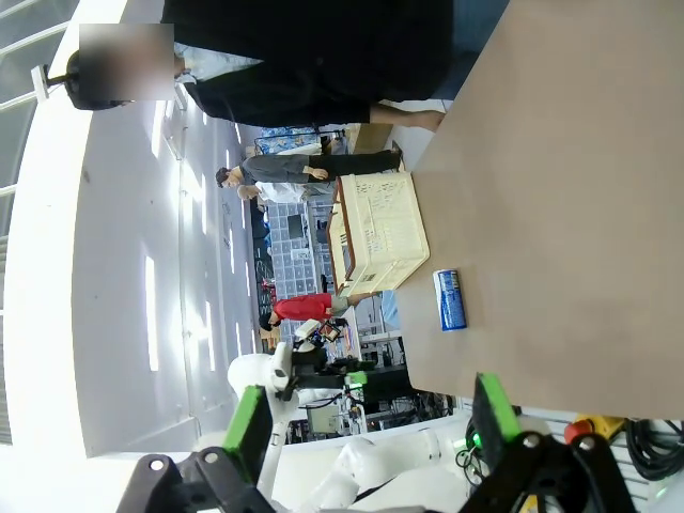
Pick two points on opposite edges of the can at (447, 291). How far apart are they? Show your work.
Actual size ≈ 13.0 cm
Edges: (444, 269), (454, 329)
Size in pixels = √((454 − 444)² + (329 − 269)²) = 61 px
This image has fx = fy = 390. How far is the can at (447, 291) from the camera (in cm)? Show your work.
Distance from the camera = focal length × actual size ÷ size in pixels = 390 × 13.0 ÷ 61 = 83.1 cm
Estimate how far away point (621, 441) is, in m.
0.456
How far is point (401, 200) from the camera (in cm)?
96.9
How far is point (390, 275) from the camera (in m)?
1.095
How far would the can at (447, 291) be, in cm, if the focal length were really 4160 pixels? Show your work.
Distance from the camera = focal length × actual size ÷ size in pixels = 4160 × 13.0 ÷ 61 = 886.6 cm
